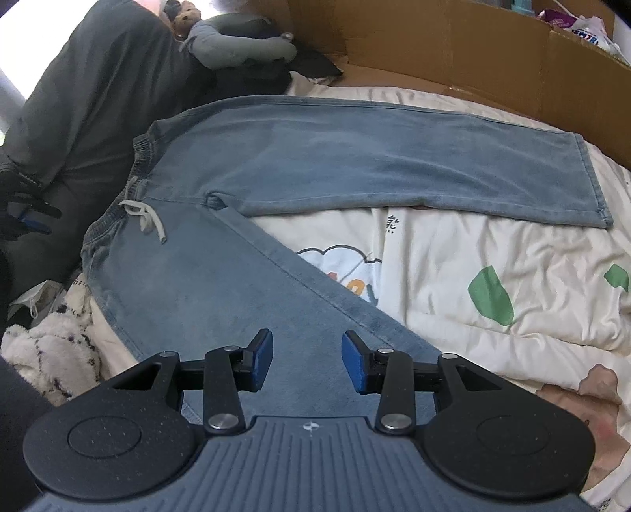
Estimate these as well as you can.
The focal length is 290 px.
less depth (the spot at pixel 99,244 vs the spot at pixel 127,351) = spot at pixel 127,351
less depth (the spot at pixel 484,276 vs the spot at pixel 394,27) = spot at pixel 484,276
less depth (the spot at pixel 350,340 vs the spot at pixel 248,198) = spot at pixel 350,340
